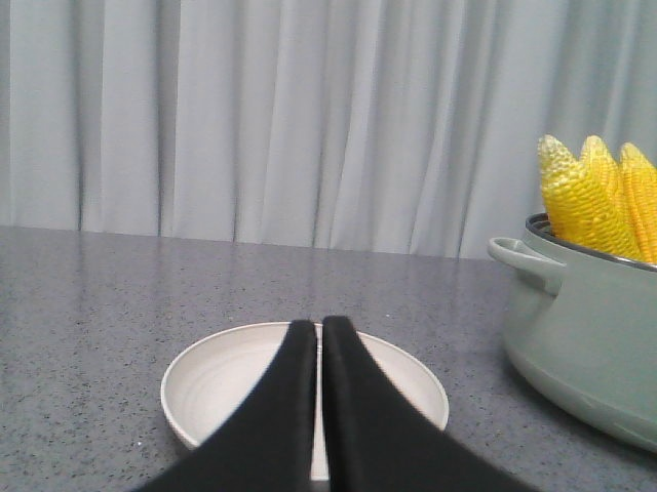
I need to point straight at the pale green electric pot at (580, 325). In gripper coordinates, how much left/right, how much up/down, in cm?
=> right: 18.2 centimeters / down: 12.1 centimeters
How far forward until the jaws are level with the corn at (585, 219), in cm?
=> 24.0 centimeters
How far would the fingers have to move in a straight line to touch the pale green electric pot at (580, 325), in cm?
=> 29.5 centimeters
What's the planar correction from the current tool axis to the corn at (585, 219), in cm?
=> right: 19.5 centimeters / down: 6.0 centimeters
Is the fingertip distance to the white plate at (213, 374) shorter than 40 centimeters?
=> yes
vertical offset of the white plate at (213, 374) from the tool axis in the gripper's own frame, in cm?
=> down: 16.7 centimeters
